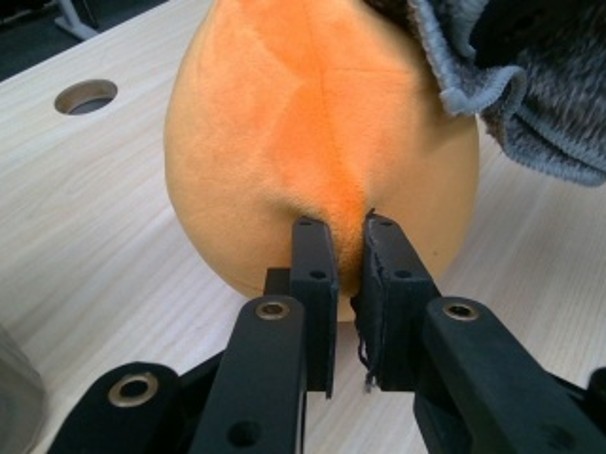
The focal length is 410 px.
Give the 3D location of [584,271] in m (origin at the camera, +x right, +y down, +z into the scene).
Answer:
(0.146, 0.023, 0.210)

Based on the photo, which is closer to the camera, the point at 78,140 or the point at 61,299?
the point at 61,299

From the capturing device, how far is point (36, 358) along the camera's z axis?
0.634 feet

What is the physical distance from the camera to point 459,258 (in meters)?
0.218

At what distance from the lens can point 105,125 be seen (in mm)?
305

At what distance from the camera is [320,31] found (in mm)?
92

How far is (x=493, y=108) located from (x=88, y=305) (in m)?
0.206

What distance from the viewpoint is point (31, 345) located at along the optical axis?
0.647 feet

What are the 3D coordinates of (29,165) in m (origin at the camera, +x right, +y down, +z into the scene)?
(-0.187, -0.042, 0.281)

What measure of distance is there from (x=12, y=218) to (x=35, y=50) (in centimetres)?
191.9

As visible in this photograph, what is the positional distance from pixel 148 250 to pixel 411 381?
0.606ft

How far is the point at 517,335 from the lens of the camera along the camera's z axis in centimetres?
19.0

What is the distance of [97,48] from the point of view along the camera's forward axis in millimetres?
383

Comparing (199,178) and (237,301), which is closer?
(199,178)

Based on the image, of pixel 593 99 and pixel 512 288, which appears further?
pixel 512 288

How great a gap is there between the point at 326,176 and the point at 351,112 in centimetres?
1.6

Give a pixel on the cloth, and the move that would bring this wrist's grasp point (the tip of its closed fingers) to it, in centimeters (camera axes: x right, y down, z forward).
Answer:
[567, 86], offset (7.5, -5.3, 1.8)

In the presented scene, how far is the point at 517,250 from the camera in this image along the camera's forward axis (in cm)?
22.0
